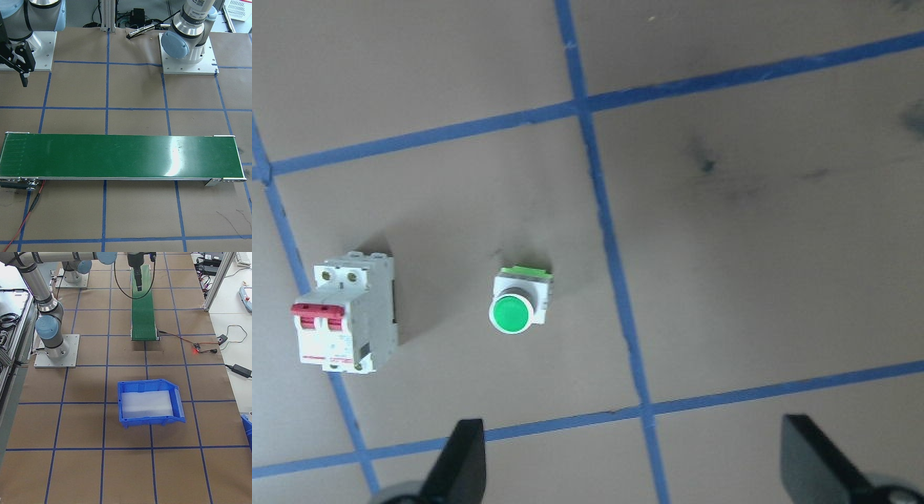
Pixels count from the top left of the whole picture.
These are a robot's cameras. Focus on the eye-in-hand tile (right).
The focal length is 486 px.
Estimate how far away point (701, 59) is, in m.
0.33
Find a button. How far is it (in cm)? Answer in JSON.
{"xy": [518, 304], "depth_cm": 30.5}
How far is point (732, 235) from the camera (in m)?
0.35
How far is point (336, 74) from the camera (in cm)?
33.8
